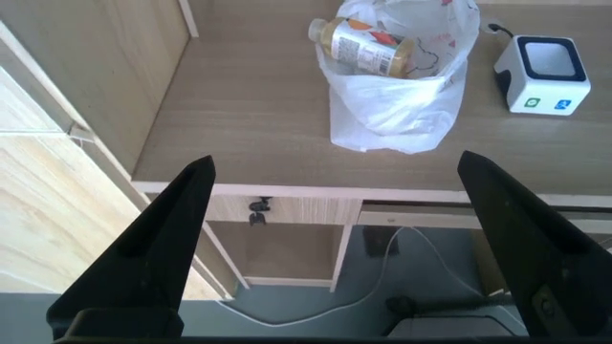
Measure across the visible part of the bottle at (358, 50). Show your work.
Real size: about 6.4 cm
Opposite edges: (354, 65), (368, 25)
Size in pixels = sqrt((368 - 354)^2 + (65 - 25)^2) = 42 px
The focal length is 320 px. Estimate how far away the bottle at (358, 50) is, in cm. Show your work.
Depth = focal length * real size / size in pixels = 320 * 6.4 / 42 = 48.8 cm
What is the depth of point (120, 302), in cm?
7.1
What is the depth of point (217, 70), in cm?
53.4
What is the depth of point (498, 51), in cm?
56.5
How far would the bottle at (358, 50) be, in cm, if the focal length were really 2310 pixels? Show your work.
Depth = focal length * real size / size in pixels = 2310 * 6.4 / 42 = 352.0 cm
